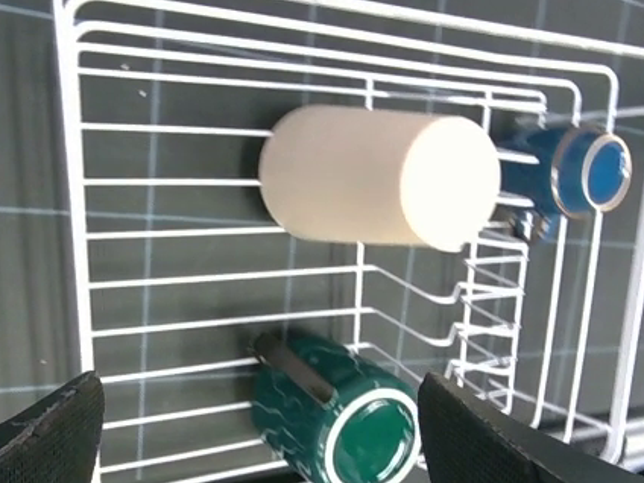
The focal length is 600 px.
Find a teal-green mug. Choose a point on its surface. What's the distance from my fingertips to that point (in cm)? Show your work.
Where the fingertips would meet: pixel (259, 386), depth ≈ 14.9 cm
Teal-green mug: pixel (337, 416), depth ≈ 33.6 cm
Forward = object depth - fingertip depth = 33.6 - 14.9 = 18.7 cm
Right of the fingertips ≈ 4.0 cm
Down from the fingertips ≈ 4.0 cm
Distance = sqrt(forward^2 + right^2 + down^2) = sqrt(18.7^2 + 4.0^2 + 4.0^2) = 19.5 cm
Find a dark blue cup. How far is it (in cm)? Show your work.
Pixel: (577, 179)
Opposite edges: (562, 128), (570, 217)
Apparent size = sqrt((570 - 562)^2 + (217 - 128)^2) = 89 px
Real size ≈ 6.2 cm
Distance = focal length * real size / apparent size = 600 * 6.2 / 89 = 41.8 cm
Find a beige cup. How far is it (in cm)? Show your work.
Pixel: (348, 173)
Opposite edges: (373, 243), (384, 112)
Apparent size = sqrt((384 - 373)^2 + (243 - 112)^2) = 131 px
Real size ≈ 6.7 cm
Distance = focal length * real size / apparent size = 600 * 6.7 / 131 = 30.7 cm
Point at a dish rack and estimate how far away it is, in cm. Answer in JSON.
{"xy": [183, 63], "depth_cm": 36.4}
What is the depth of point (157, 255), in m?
0.38
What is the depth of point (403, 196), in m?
0.27
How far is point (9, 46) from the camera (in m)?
0.32
